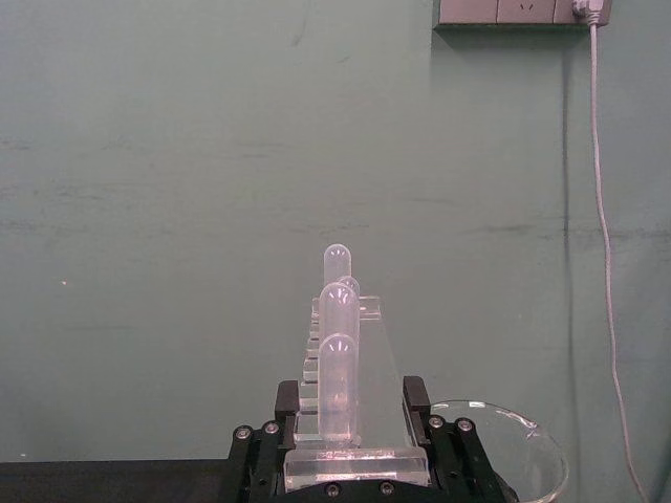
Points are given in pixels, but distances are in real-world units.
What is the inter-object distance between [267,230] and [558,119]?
510 millimetres

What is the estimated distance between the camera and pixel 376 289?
2.399ft

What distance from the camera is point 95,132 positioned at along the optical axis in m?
0.655

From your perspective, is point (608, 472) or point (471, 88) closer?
point (471, 88)

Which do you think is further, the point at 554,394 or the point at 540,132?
the point at 554,394

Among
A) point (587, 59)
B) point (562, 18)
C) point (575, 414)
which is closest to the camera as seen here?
point (562, 18)

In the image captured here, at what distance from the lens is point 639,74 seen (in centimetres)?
65.0

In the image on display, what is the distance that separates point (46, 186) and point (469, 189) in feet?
2.296

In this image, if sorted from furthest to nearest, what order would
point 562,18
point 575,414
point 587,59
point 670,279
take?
point 575,414 > point 670,279 > point 587,59 > point 562,18

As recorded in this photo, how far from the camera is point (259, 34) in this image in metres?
0.626

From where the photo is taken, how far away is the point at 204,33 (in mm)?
623

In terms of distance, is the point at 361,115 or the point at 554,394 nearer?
the point at 361,115

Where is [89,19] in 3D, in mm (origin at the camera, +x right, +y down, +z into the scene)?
(-366, -351, 614)

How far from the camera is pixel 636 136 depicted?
67.2cm

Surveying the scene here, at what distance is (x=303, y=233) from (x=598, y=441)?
73.8 cm

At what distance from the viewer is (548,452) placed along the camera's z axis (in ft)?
0.852

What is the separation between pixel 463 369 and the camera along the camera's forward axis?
779 mm

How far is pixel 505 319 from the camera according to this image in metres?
0.747

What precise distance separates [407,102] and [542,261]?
0.360 m

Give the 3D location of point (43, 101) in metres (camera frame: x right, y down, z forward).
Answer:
(-0.455, -0.238, 0.641)

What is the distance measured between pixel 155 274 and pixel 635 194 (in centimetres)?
83.5

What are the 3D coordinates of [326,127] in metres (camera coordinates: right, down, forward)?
(-0.011, -0.201, 0.659)

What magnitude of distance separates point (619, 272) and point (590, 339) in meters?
0.133
